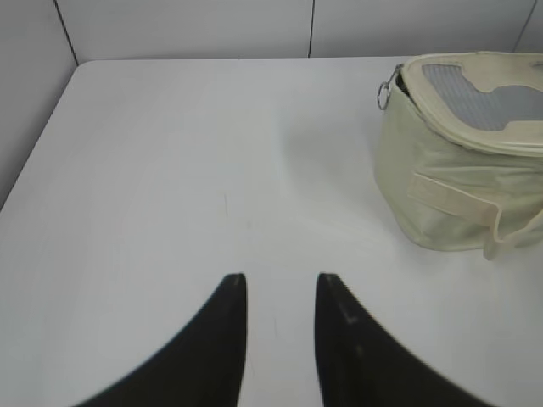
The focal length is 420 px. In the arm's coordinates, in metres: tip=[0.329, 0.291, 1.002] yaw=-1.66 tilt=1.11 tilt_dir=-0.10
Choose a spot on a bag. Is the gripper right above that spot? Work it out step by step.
Bag: at (459, 163)
Spot straight below the gripper: below the picture
Offset right in the picture ≈ 0.140 m
Offset up in the picture ≈ 0.175 m
Picture right, in the arm's axes = (cos(yaw), sin(yaw)) = (cos(-1.66), sin(-1.66)) = (-0.089, -0.996)
Picture up, in the arm's axes = (-sin(yaw), cos(yaw)) = (0.996, -0.089)
Move = offset right × picture right + offset up × picture up = 0.140 × (-0.089, -0.996) + 0.175 × (0.996, -0.089) = (0.162, -0.155) m
New position = tip + move = (0.329, 0.291) + (0.162, -0.155) = (0.491, 0.136) m
Length of the move = √(0.162² + (-0.155)²) = 0.224 m
Lined up (within 0.02 m)? 0.224 ≥ 0.02, so no
